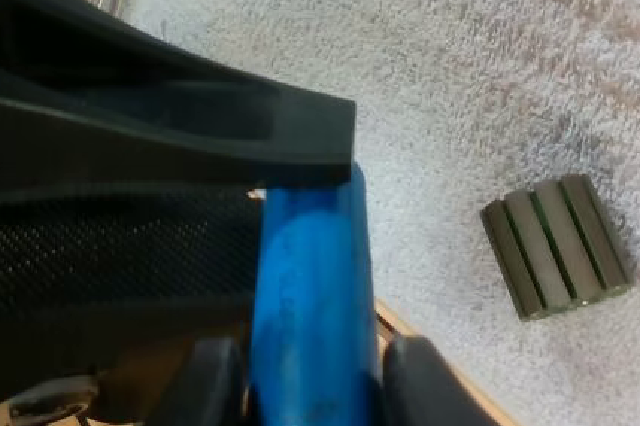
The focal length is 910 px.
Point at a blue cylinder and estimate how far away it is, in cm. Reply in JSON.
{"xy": [312, 322], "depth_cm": 11.1}
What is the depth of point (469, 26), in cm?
36.7
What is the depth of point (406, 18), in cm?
39.2
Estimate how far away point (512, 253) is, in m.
0.311
